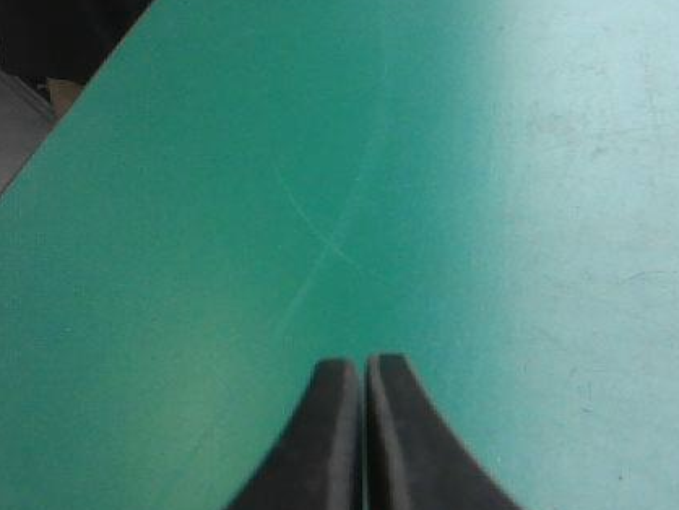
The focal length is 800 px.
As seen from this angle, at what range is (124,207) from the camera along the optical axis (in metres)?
0.418

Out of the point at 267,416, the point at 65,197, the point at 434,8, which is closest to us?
the point at 267,416

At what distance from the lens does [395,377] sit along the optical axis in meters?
0.110

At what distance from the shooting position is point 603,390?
0.318m

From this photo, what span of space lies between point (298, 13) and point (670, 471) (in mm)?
397

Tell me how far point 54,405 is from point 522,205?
0.233 m

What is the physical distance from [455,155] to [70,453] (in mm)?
242

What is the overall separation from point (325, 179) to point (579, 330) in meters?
0.155

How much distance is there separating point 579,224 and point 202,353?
18.8 centimetres

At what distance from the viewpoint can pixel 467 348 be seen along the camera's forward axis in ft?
1.104

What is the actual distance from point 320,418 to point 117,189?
0.355 m

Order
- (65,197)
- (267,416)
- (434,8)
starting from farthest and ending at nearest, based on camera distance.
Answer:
1. (434,8)
2. (65,197)
3. (267,416)

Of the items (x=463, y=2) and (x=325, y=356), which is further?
(x=463, y=2)

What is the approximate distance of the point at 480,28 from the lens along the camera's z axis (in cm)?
53.4

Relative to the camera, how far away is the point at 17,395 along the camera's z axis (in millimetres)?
334

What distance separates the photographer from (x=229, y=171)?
0.434 m

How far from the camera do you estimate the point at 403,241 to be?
38.6cm

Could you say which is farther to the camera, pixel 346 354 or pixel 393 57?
pixel 393 57

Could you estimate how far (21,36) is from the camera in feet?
2.939

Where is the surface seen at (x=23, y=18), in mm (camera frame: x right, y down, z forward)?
(-347, -261, 882)

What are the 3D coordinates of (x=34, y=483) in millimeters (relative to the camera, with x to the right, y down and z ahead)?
(-111, 83, 305)

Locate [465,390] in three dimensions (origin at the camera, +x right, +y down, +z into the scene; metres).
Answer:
(0.050, 0.054, 0.322)

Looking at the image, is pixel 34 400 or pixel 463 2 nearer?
pixel 34 400
